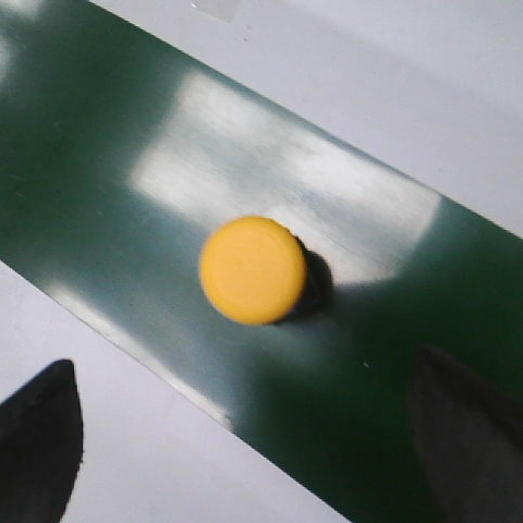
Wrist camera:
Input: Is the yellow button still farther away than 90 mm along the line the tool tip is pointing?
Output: no
